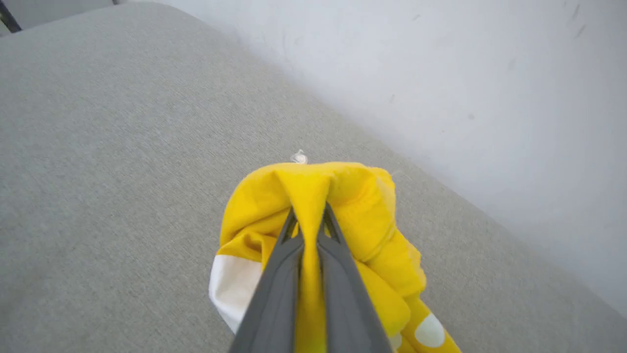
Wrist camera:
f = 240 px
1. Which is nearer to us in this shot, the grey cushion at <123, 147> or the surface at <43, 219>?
The surface at <43, 219>.
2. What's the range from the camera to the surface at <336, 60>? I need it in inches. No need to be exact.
18 in.
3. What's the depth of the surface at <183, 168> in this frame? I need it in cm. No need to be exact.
25 cm.
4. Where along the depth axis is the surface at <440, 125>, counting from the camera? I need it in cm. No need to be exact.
42 cm.
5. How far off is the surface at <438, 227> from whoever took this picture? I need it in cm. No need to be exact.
29 cm.
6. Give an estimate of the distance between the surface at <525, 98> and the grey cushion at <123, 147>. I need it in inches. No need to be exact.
20 in.
